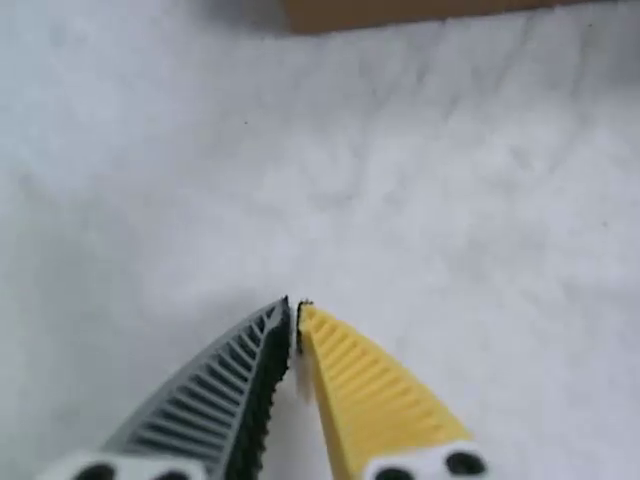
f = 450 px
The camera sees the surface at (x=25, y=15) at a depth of 18.3 centimeters.
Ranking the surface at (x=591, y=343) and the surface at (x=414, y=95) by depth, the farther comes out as the surface at (x=414, y=95).
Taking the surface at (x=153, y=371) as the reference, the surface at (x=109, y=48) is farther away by 2.5 centimeters.
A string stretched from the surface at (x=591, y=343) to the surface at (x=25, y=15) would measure 23.7 centimeters.
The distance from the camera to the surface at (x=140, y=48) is 16.9 centimeters.
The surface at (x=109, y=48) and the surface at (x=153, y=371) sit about 12.1 centimeters from each other.
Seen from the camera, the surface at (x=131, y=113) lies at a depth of 16.5 centimeters.
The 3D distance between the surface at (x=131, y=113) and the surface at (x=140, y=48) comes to 2.6 centimeters.
